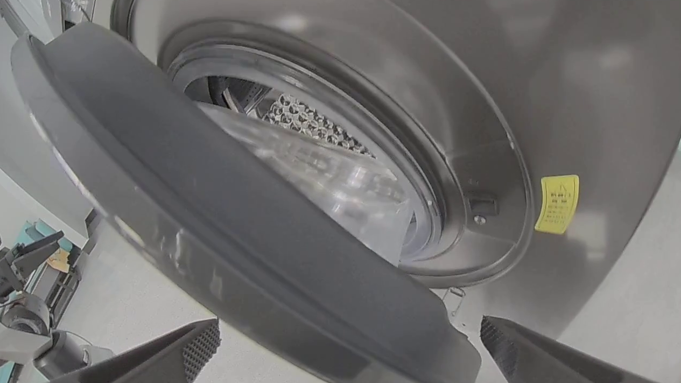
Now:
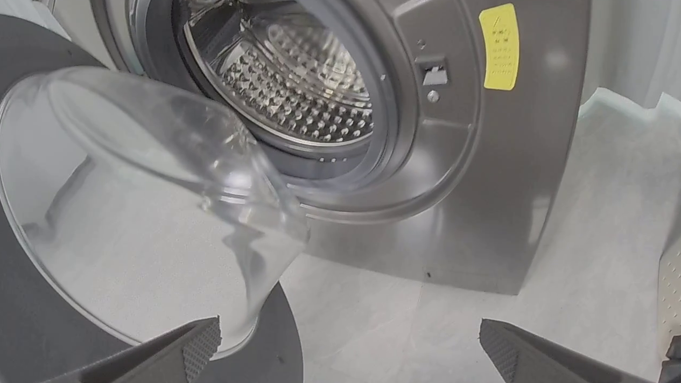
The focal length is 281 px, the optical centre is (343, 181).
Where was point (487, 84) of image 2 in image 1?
[537, 227]
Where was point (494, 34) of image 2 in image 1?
[553, 195]
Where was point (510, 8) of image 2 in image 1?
[575, 178]
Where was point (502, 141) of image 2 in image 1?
[544, 260]
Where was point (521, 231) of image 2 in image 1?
[554, 313]
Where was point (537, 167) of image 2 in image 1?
[575, 279]
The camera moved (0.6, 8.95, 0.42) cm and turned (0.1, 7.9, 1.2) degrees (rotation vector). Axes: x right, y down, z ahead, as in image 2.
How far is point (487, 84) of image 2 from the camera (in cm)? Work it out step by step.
In image 1: (537, 227)
Lens distortion: too large to triangulate
Depth ~ 16.7 cm
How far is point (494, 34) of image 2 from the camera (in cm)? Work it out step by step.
In image 1: (553, 195)
Lens distortion: too large to triangulate
Depth ~ 13.9 cm
